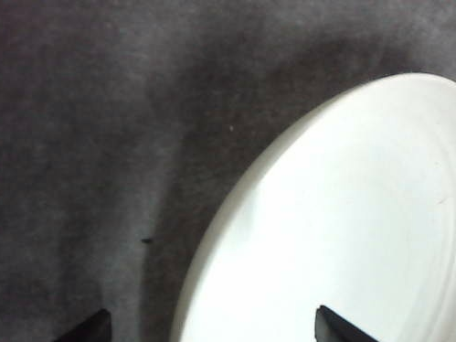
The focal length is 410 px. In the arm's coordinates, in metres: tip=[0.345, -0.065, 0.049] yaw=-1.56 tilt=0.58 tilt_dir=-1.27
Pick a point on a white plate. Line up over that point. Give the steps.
White plate: at (365, 215)
Going straight down, the gripper lands at: (171, 287)
Gap right in the picture ~ 0.101 m
Gap up in the picture ~ 0.016 m
Picture right, in the arm's axes = (cos(yaw), sin(yaw)) = (cos(-1.56), sin(-1.56)) = (0.011, -1.000)
Picture up, in the arm's axes = (-sin(yaw), cos(yaw)) = (1.000, 0.011)
Move = gap right * picture right + gap up * picture up = 0.101 * (0.011, -1.000) + 0.016 * (1.000, 0.011) = (0.017, -0.101) m
Target = tip + move = (0.345, -0.065) + (0.017, -0.101) = (0.362, -0.166) m
Distance to move = sqrt(0.017**2 + (-0.101)**2) = 0.102 m
Lined up before moving (within 0.02 m)? 0.102 >= 0.02, so no
